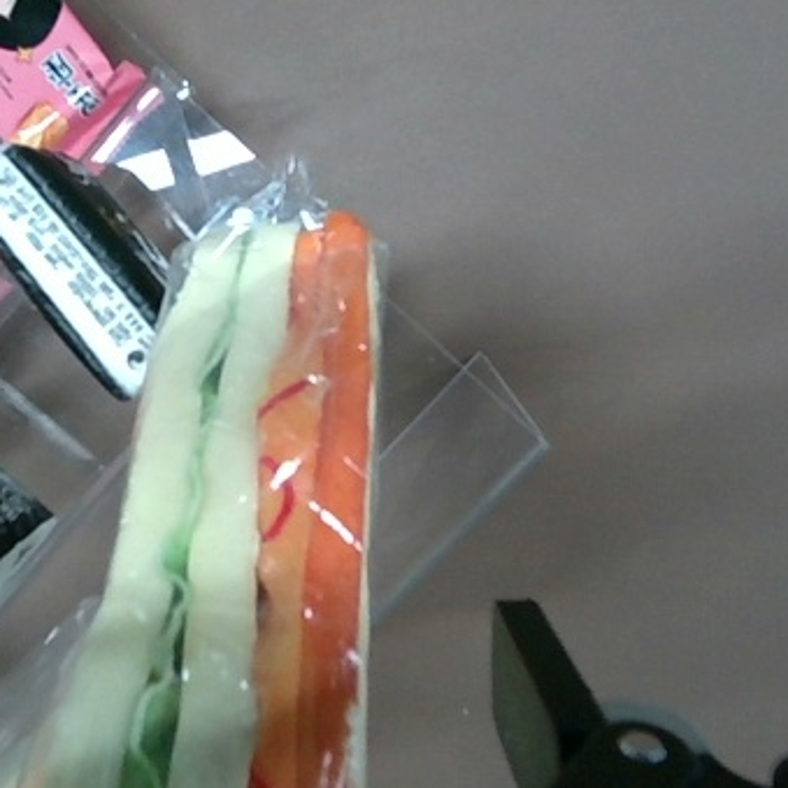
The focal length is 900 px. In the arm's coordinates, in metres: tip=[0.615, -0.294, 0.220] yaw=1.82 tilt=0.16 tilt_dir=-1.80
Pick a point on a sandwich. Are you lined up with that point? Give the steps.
Sandwich: pixel (240, 514)
Where the gripper would land: (243, 603)
Offset right in the picture ~ -0.003 m
Offset up in the picture ~ 0.012 m
Picture right, in the arm's axes = (cos(yaw), sin(yaw)) = (cos(1.82), sin(1.82)) = (-0.247, 0.969)
Picture up, in the arm's axes = (-sin(yaw), cos(yaw)) = (-0.969, -0.247)
Move = offset right * picture right + offset up * picture up = -0.003 * (-0.247, 0.969) + 0.012 * (-0.969, -0.247) = (-0.011, -0.006) m
Target = tip + move = (0.615, -0.294) + (-0.011, -0.006) = (0.604, -0.300) m
Length of the move = sqrt((-0.011)**2 + (-0.006)**2) = 0.013 m
Lined up (within 0.02 m)? 0.013 < 0.02, so yes
